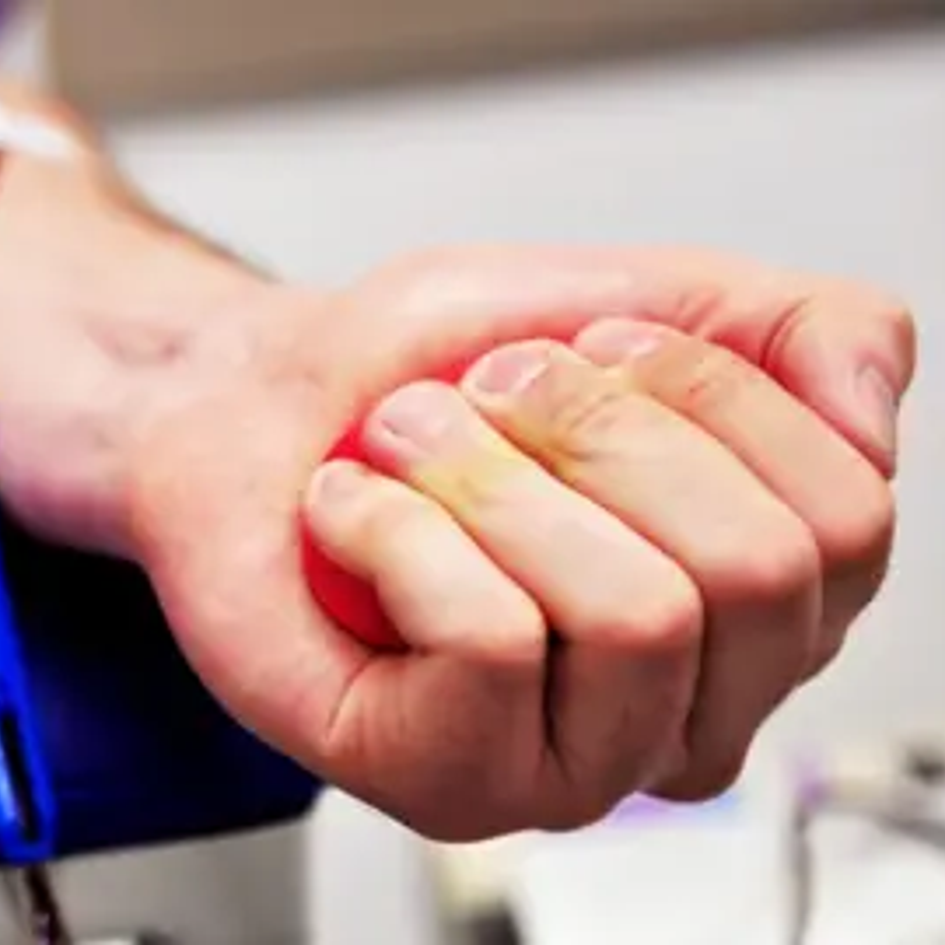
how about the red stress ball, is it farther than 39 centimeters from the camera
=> yes
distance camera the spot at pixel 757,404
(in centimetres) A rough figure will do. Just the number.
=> 48
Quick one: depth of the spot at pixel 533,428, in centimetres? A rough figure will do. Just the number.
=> 48
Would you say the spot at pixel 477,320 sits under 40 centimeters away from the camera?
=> no
